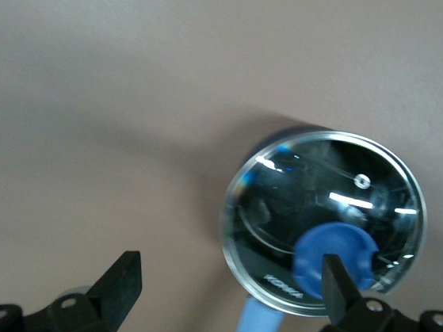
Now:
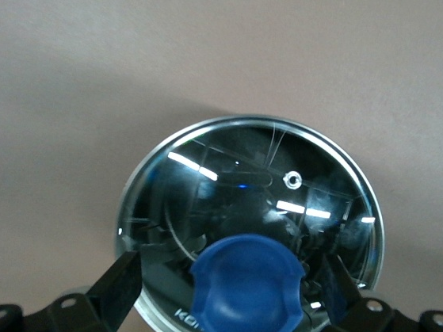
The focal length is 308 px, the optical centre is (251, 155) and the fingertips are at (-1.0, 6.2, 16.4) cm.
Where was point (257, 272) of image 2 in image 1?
[341, 248]
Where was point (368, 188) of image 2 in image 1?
[416, 187]
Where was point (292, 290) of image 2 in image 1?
[364, 261]
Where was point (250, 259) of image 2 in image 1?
[337, 239]
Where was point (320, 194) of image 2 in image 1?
[381, 192]
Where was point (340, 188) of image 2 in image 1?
[395, 187]
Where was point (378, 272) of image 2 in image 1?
[420, 248]
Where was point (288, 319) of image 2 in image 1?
[361, 280]
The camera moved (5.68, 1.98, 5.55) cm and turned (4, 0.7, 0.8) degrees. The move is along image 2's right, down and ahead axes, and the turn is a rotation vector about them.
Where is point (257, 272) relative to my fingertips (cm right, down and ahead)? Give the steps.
In image 1: (341, 248)
Lens distortion: small
With the camera's turn undone = (341, 248) rotated by (-4, -0.7, -0.8) degrees = (340, 270)
Shift in x = 340 − 257 = 83 px
Pixels from centre = 340 − 251 = 89 px
Depth = (focal length × move right − pixels from centre × move ahead) / shift = (308 × 5.68 − 89 × 5.55) / 83 = (1749.44 − 493.95) / 83 = 1255.49 / 83 = 15.1 cm
Right of the camera = (x − centre x) × depth / focal length = (257 − 251) × 15.1 / 308 = 0.3 cm
Down from the camera = (y − centre y) × depth / focal length = (272 − 155) × 15.1 / 308 = 5.7 cm
Offset = (right, down, depth) − fingertips = (0.3, 5.7, 15.1) − (-1.0, 6.2, 16.4) = (1.3, -0.5, -1.3) cm
Would closing now pinch that exact spot? yes
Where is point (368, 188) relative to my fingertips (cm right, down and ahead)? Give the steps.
In image 1: (416, 187)
Lens distortion: small
With the camera's turn undone = (416, 187) rotated by (-4, -0.7, -0.8) degrees = (413, 206)
Shift in x = 413 − 368 = 45 px
Pixels from centre = 413 − 251 = 162 px
Depth = (focal length × move right − pixels from centre × move ahead) / shift = (308 × 5.68 − 162 × 5.55) / 45 = (1749.44 − 899.1) / 45 = 850.34 / 45 = 18.9 cm
Right of the camera = (x − centre x) × depth / focal length = (368 − 251) × 18.9 / 308 = 7.2 cm
Down from the camera = (y − centre y) × depth / focal length = (188 − 155) × 18.9 / 308 = 2.0 cm
Offset = (right, down, depth) − fingertips = (7.2, 2.0, 18.9) − (-1.0, 6.2, 16.4) = (8.2, -4.2, 2.5) cm
Would closing now pinch that exact spot? no
